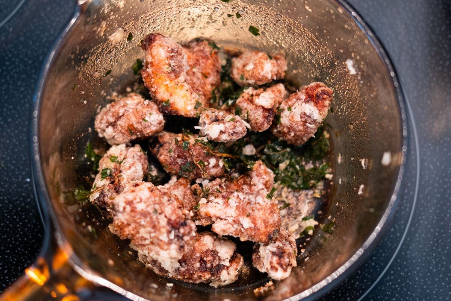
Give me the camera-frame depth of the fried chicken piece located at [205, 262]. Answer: 288 mm
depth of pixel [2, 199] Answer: 347 mm
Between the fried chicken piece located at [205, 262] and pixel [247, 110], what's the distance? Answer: 84 mm
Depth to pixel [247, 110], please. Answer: 303 mm
